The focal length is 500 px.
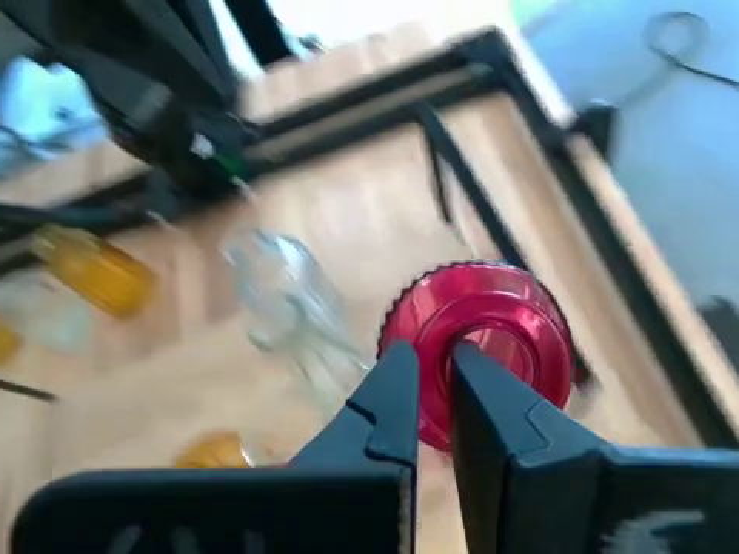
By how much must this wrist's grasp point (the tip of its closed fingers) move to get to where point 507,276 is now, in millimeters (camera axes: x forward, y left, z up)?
(1, -17, 19)

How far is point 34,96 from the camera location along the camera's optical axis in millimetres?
2270

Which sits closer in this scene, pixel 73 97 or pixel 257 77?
pixel 257 77

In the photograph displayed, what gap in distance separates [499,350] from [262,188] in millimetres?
513

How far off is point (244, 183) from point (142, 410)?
0.870ft

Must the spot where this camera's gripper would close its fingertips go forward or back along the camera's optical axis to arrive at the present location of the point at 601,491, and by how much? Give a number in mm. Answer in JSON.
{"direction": "back", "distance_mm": 70}

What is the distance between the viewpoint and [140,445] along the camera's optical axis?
421 millimetres

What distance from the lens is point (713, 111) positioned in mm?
1442

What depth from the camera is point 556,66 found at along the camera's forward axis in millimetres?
1695

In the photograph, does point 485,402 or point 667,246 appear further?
point 667,246

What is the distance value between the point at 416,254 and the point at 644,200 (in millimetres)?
1209

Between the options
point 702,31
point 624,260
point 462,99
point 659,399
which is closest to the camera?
point 659,399

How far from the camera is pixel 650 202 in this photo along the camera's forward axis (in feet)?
4.489

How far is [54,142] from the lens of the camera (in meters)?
2.086

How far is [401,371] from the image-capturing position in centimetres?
8.7

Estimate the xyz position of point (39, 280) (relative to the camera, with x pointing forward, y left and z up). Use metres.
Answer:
(0.521, 0.341, -0.004)

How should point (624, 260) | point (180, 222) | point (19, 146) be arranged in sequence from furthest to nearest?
point (19, 146)
point (180, 222)
point (624, 260)

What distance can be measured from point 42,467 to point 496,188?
52.2cm

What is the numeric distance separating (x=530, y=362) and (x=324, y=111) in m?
0.543

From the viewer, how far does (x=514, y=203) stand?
48.0 centimetres

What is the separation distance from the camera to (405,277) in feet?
1.396

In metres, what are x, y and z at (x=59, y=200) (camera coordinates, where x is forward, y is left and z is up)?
(0.671, 0.412, 0.102)

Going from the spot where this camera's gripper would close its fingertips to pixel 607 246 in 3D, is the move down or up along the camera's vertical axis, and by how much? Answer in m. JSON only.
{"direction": "up", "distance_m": 0.044}

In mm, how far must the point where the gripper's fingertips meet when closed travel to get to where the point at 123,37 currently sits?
189

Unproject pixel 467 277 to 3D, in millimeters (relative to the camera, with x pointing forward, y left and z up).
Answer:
(110, -22, 0)

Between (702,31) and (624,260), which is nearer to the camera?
(624,260)

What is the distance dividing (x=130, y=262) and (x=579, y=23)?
1.811 metres
